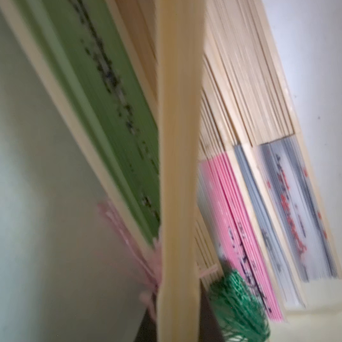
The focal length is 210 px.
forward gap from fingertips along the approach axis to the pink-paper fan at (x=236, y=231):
4.1 centimetres
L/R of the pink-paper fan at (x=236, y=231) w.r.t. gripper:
Right
